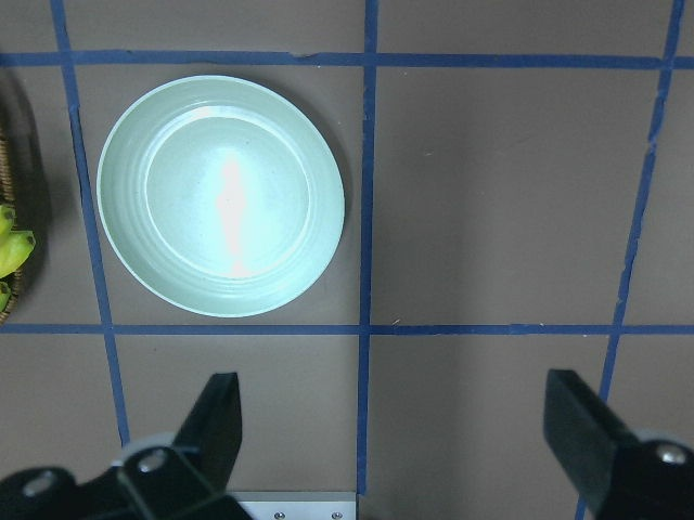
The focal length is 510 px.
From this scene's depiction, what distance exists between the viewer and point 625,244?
454 mm

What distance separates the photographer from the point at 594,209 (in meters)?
0.44

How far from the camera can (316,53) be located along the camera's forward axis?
39.8 cm

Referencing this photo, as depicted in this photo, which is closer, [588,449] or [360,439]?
[588,449]

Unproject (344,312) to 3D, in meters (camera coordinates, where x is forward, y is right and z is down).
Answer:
(0.470, -0.011, 0.050)

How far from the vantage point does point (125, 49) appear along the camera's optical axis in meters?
0.40

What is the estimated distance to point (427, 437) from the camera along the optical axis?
1.698 feet

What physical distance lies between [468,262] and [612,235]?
0.423 feet

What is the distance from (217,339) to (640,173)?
1.328 ft

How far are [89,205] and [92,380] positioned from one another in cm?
17.5

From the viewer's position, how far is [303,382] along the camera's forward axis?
494 mm

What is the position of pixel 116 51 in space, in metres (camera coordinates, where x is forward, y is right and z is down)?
(0.395, -0.187, -0.162)

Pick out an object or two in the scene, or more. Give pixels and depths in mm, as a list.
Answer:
- pale mint-green plate [220, 195]: 426 mm

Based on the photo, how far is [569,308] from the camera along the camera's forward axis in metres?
0.47

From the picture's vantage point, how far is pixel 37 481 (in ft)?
0.30

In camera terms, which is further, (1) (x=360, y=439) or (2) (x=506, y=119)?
(1) (x=360, y=439)

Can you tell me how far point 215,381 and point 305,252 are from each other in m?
0.30

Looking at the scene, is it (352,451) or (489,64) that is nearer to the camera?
(489,64)
